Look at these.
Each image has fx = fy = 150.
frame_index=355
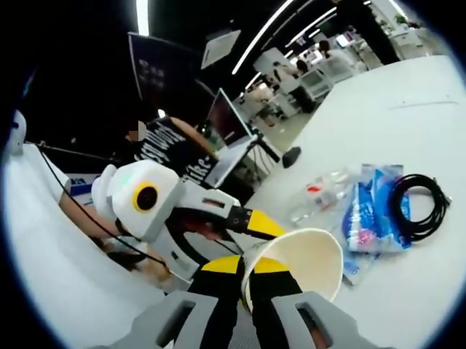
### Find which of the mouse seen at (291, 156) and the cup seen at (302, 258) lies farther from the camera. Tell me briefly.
The mouse is farther.

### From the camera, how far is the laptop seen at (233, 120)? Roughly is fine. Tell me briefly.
I'd say 59 cm.

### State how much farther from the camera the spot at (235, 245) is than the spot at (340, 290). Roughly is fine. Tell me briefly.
The spot at (235, 245) is farther by 30 cm.

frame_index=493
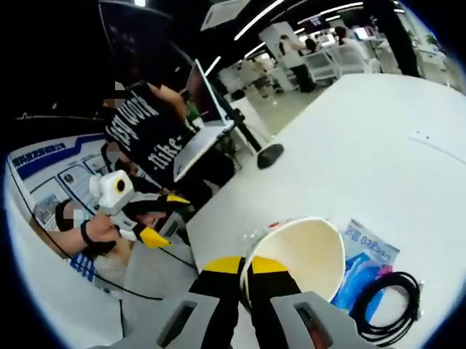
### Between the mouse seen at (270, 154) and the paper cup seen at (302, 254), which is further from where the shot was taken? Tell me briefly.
The mouse is the more distant one.

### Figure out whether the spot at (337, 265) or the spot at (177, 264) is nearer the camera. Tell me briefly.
Looks like the spot at (337, 265).

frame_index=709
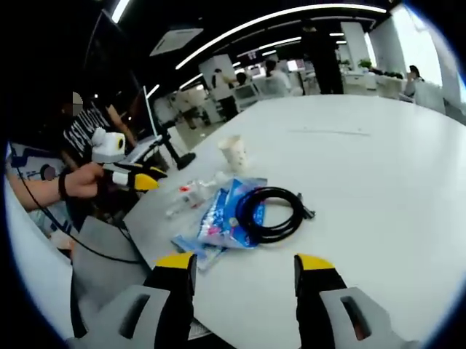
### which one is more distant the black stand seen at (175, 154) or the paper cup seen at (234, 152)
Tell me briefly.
The black stand.

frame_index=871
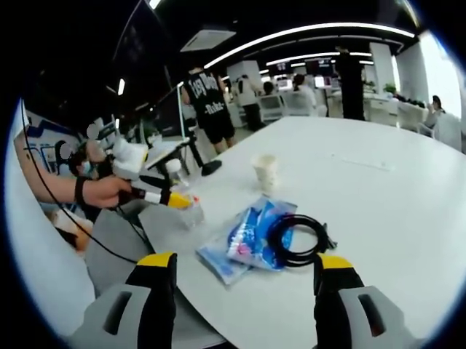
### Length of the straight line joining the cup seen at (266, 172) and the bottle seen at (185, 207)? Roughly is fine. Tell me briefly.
I get 21 cm.

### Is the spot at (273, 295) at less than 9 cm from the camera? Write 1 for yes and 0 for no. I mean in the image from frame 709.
0

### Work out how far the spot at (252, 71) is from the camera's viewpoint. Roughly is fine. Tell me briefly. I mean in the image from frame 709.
Roughly 283 cm.

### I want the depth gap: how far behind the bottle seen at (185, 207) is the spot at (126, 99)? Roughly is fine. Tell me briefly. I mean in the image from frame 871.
My estimate is 305 cm.

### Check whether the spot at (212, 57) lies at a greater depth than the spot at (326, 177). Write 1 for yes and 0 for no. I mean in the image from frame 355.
1

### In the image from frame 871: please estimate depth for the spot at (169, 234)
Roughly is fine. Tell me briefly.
About 38 cm from the camera.

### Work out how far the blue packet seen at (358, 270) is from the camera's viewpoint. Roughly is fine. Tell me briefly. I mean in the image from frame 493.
Estimated at 13 cm.

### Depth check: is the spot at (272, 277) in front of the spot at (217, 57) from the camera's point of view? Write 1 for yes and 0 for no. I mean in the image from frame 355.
1

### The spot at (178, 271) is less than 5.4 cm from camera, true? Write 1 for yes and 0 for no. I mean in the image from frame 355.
0

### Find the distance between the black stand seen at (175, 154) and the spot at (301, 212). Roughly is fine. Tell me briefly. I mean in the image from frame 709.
Approximately 75 cm.

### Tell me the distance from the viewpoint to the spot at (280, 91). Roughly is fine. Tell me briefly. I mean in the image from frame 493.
Estimated at 343 cm.

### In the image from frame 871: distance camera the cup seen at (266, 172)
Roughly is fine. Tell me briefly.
About 39 cm.

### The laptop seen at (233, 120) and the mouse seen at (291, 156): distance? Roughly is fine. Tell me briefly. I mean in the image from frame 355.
Estimated: 27 cm.

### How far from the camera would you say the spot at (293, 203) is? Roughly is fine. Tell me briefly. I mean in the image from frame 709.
It's about 25 cm away.

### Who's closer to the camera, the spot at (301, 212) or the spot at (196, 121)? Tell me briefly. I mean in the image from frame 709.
The spot at (301, 212) is closest.

